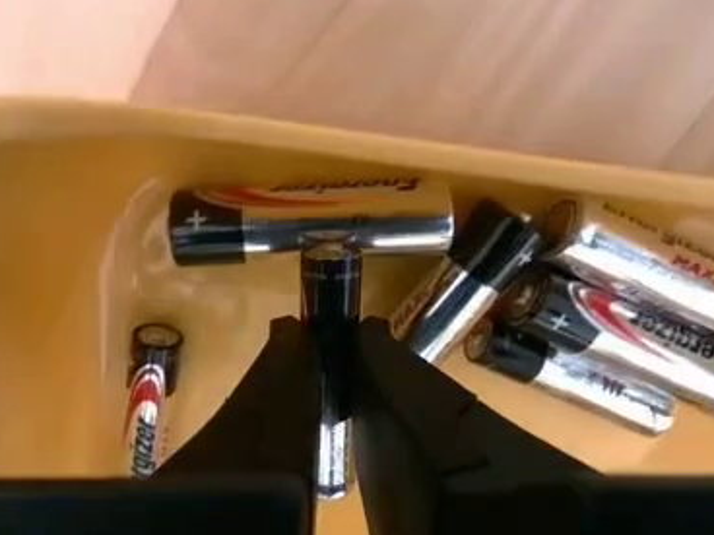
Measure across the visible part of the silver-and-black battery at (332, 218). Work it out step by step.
True size ≈ 4.9 cm
Edge pixels: (169, 226), (452, 213)
Apparent size = √((452 - 169)² + (226 - 213)²) = 283 px
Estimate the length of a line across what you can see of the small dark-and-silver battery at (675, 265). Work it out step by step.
True size ≈ 1.3 cm
Edge pixels: (659, 304), (687, 241)
Apparent size = √((687 - 659)² + (304 - 241)²) = 69 px
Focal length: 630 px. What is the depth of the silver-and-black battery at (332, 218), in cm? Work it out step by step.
Depth = focal length × true size / apparent size = 630 × 4.9 / 283 = 10.9 cm
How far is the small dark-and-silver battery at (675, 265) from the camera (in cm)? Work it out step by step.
Depth = focal length × true size / apparent size = 630 × 1.3 / 69 = 11.9 cm
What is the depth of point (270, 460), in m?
0.061
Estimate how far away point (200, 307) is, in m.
0.132
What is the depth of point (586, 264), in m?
0.111
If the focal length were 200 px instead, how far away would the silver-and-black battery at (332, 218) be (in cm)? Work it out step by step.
Depth = focal length × true size / apparent size = 200 × 4.9 / 283 = 3.5 cm
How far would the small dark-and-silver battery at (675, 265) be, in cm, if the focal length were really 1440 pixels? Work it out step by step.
Depth = focal length × true size / apparent size = 1440 × 1.3 / 69 = 27.1 cm
